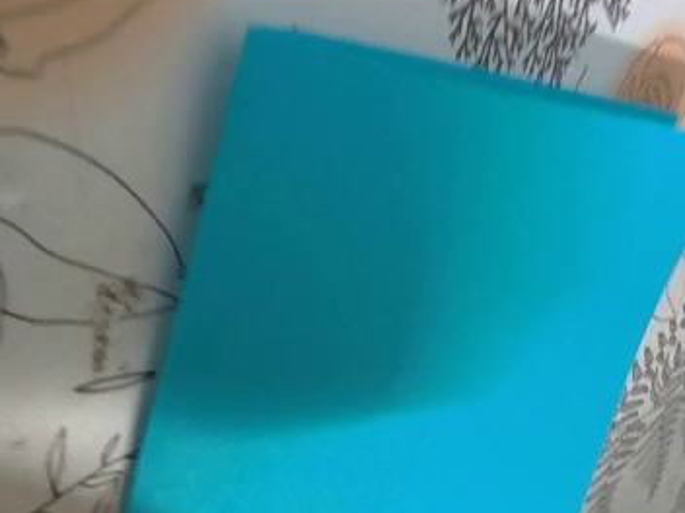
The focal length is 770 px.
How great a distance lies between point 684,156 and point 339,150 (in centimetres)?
6.4

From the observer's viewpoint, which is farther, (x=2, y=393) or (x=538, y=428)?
(x=538, y=428)

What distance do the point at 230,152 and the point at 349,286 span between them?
0.023m

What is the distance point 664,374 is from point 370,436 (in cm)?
12.4

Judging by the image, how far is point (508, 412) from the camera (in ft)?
0.376

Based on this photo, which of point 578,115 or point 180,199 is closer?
point 180,199

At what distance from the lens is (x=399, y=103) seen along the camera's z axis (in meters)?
0.078

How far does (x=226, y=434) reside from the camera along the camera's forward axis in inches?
3.23

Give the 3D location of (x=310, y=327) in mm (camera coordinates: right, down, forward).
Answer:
(-3, 8, 83)

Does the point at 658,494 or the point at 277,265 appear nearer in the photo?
the point at 277,265

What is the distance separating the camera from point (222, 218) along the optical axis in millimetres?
71

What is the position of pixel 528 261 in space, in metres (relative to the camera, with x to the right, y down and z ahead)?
(0.025, 0.001, 0.101)

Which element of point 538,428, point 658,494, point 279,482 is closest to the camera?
point 279,482

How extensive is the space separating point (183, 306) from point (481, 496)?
7.0 centimetres

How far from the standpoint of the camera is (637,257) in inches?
4.62

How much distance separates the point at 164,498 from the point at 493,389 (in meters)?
0.051

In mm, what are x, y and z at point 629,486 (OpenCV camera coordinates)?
(85, 68, 219)

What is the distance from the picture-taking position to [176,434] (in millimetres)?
77

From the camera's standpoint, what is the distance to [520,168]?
0.093 m

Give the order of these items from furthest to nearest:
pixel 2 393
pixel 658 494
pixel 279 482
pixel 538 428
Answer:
pixel 658 494
pixel 538 428
pixel 279 482
pixel 2 393

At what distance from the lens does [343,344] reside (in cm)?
8.7

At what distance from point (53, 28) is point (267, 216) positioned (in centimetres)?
2.6

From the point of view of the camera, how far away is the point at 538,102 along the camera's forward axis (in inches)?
3.55
